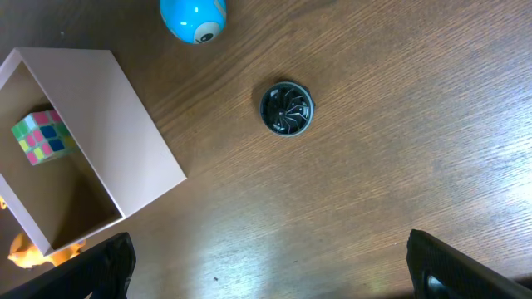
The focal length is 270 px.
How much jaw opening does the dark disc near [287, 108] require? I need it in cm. 5.1 centimeters.
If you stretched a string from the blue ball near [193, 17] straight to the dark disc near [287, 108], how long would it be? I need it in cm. 11.4 centimeters.
